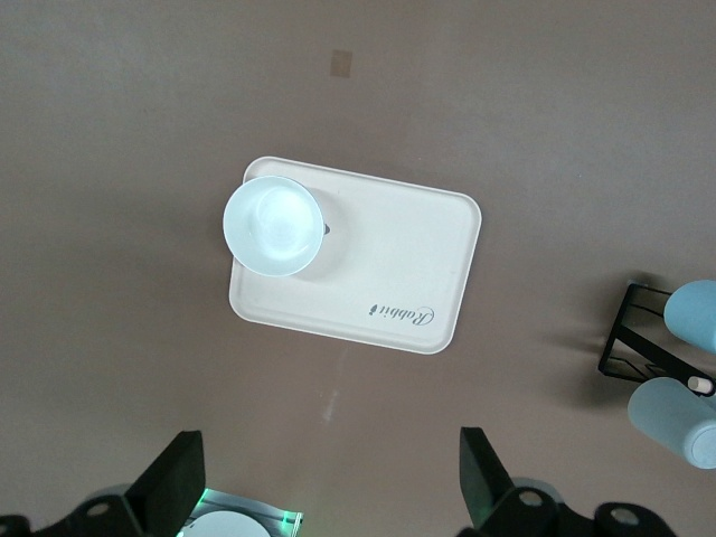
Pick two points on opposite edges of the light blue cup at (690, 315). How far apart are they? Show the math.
Actual size ≈ 6.5 cm
Opposite edges: (690, 283), (690, 342)
Size in pixels = 342 - 283 = 59 px
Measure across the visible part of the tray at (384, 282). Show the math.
Actual size ≈ 21.9 cm
Opposite edges: (335, 336), (367, 176)
Size in pixels = √((367 - 335)² + (336 - 176)²) = 163 px
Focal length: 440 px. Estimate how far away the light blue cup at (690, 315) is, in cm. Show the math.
Distance = focal length · actual size / size in pixels = 440 · 6.5 / 59 = 48.5 cm
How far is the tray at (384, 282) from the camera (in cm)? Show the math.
Distance = focal length · actual size / size in pixels = 440 · 21.9 / 163 = 59.1 cm
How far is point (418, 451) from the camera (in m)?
0.636
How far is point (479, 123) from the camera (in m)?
0.532
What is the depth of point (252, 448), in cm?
64.3
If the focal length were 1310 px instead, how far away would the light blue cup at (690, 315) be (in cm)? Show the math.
Distance = focal length · actual size / size in pixels = 1310 · 6.5 / 59 = 144.3 cm
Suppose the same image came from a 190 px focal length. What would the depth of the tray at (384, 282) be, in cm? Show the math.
Distance = focal length · actual size / size in pixels = 190 · 21.9 / 163 = 25.5 cm
